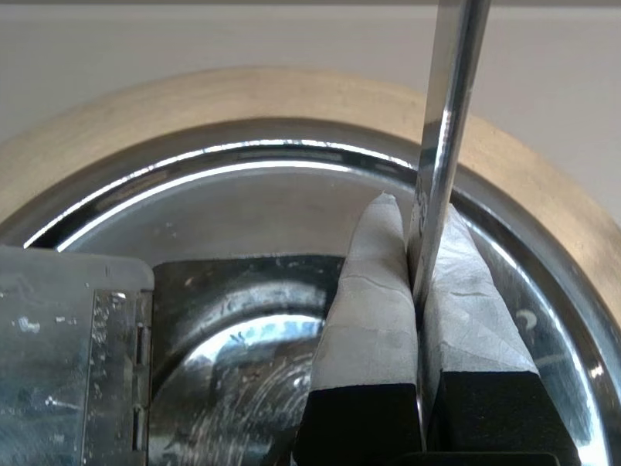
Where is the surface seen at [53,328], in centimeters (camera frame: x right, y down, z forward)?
(-7.5, 2.8, 15.6)

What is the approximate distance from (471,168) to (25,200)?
171 mm

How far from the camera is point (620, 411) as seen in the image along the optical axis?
16.2cm

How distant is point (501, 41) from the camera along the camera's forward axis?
0.818 feet

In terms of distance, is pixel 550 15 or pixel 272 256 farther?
pixel 550 15

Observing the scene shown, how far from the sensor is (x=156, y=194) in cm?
19.9

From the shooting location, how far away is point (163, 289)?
0.588 ft

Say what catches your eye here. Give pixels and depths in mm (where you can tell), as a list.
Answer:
- thin ladle rod (458, 70)
- countertop well (176, 105): 213 mm

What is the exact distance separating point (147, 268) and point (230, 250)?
2.9 cm

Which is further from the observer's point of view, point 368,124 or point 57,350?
point 368,124

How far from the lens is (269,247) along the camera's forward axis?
19.0cm

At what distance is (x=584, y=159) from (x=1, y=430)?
0.787 feet

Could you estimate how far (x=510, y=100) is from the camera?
23.5cm

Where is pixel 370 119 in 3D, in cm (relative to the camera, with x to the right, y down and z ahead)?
(2.6, -4.9, 21.4)

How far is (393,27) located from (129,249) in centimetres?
16.4

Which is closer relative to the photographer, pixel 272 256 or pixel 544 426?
pixel 544 426

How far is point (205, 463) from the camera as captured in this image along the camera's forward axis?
15.7 cm

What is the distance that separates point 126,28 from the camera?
237mm
